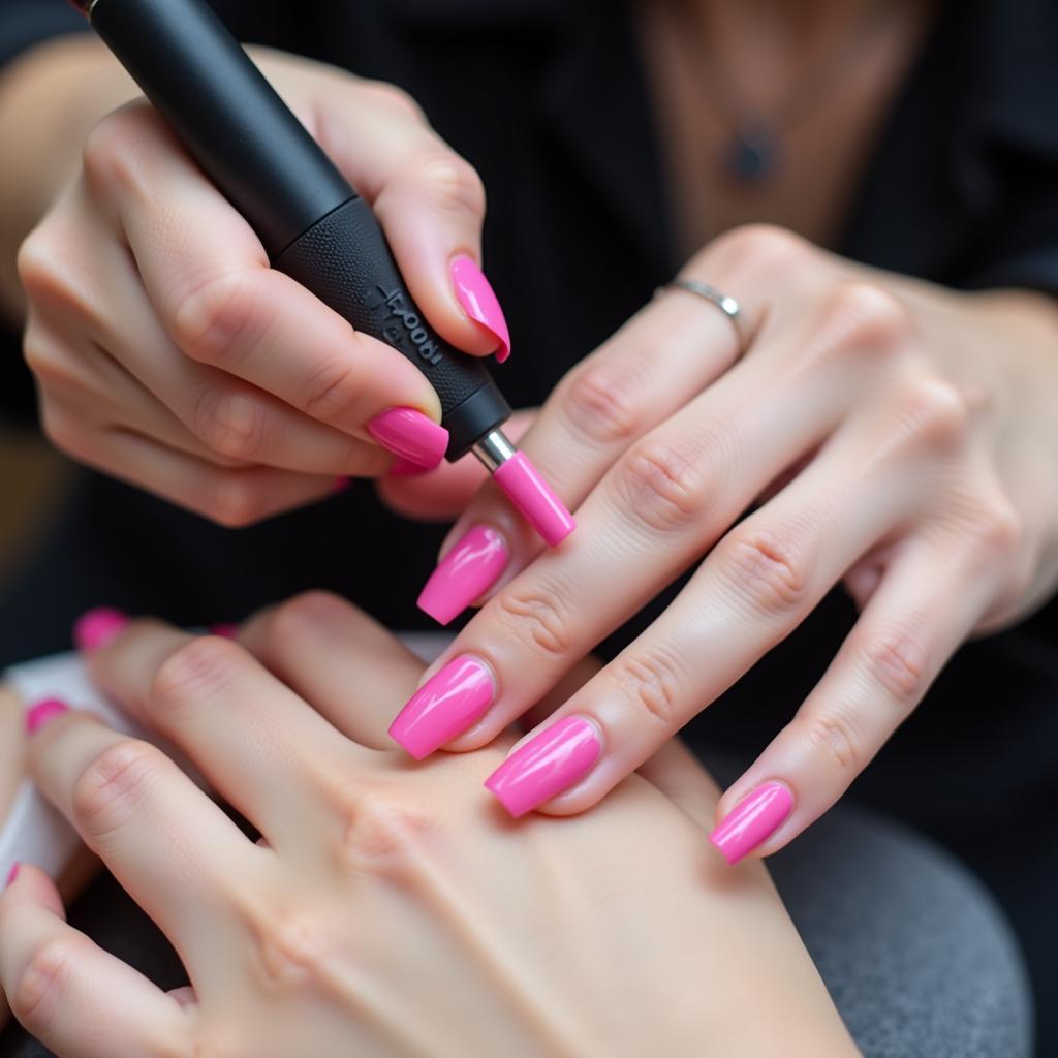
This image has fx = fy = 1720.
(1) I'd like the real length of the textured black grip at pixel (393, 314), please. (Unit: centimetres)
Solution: ~3.9 cm
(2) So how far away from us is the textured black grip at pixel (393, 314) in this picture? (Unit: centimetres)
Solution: ~25.2 cm
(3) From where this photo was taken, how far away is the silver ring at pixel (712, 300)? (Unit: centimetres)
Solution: ~29.0 cm
